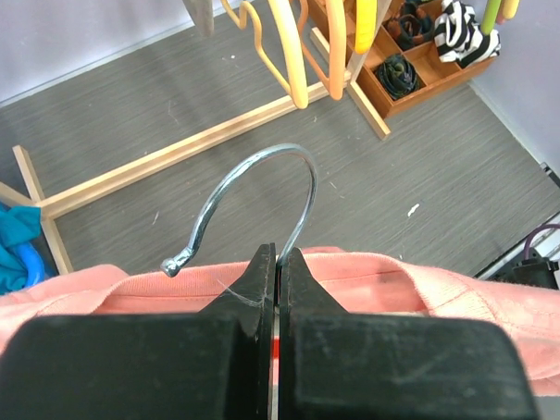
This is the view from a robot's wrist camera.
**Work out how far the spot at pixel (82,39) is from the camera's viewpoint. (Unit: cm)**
65.4 cm or so.

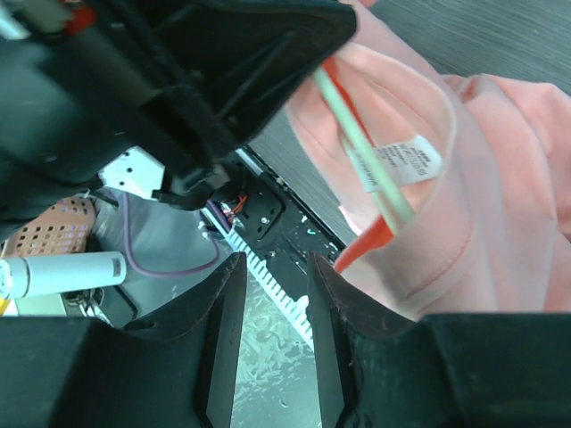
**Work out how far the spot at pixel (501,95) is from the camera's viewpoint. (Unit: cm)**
31.2 cm or so.

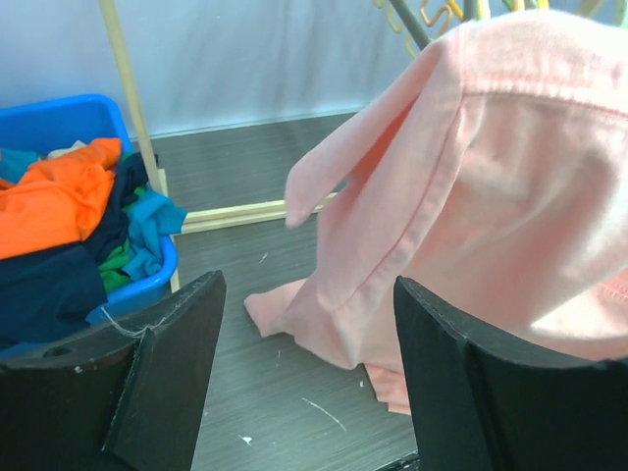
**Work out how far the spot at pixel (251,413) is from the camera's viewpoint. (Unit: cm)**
55.9 cm or so.

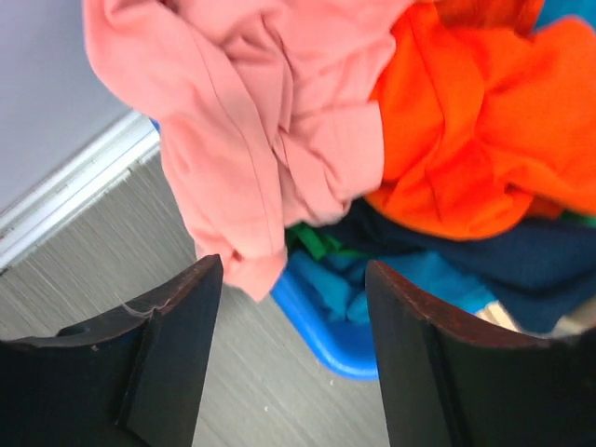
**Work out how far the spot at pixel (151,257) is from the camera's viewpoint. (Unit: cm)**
35.8 cm or so.

